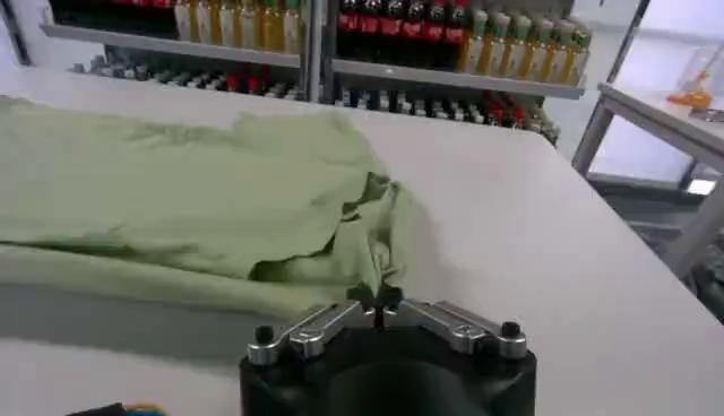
Need depth of the spot at column 115, row 85 from the camera. Answer: around 2.1ft
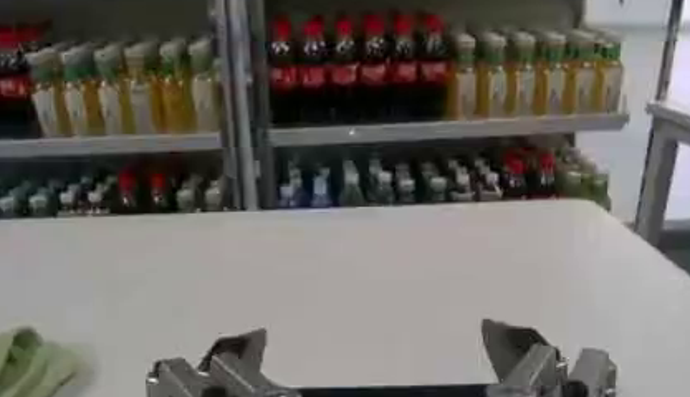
Need depth of the spot at column 492, row 12 from the camera. Answer: around 5.2ft
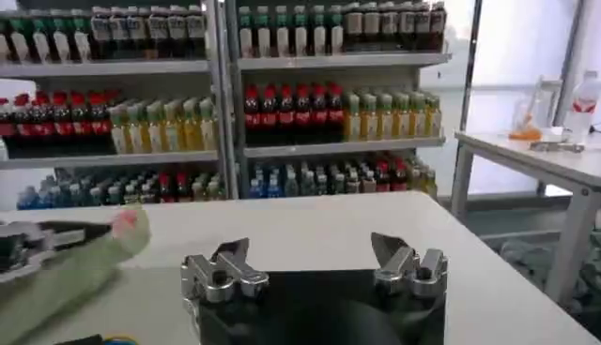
Need depth of the spot at column 81, row 52 from the camera. Answer: around 3.9ft
